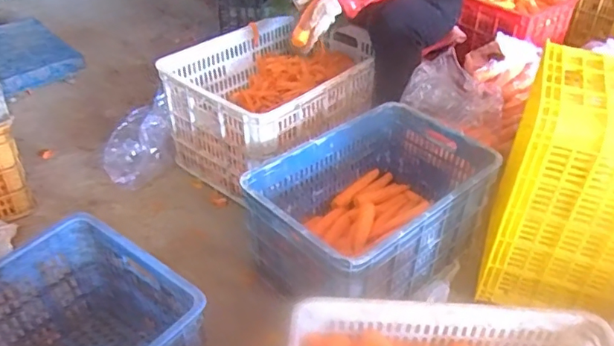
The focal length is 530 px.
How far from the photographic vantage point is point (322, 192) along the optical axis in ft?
4.639

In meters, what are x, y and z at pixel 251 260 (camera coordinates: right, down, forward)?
(-0.134, 0.216, 1.300)

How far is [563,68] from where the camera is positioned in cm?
107.8

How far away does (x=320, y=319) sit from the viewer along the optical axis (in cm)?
89.9

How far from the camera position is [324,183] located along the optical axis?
140.1 cm

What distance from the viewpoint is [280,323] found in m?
1.160

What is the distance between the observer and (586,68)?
1080 mm

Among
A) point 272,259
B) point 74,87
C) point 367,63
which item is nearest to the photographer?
point 272,259

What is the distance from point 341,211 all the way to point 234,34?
68.9cm

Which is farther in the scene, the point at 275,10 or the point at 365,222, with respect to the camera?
the point at 275,10

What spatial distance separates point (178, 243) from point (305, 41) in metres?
0.665

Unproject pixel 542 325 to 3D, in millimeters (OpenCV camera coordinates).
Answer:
(410, 265, 880)

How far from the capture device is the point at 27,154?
1.745 m

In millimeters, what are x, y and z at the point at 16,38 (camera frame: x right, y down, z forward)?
(-1048, -483, 2011)

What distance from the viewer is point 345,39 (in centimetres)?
182.8

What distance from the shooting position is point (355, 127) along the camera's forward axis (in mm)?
1411

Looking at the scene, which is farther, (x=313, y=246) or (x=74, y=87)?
(x=74, y=87)

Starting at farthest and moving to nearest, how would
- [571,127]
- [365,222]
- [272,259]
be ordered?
[365,222], [272,259], [571,127]

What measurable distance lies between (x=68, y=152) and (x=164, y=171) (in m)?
0.386

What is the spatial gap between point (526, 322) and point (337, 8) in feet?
3.360

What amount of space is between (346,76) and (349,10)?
20.2 centimetres

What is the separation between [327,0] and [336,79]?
9.42 inches
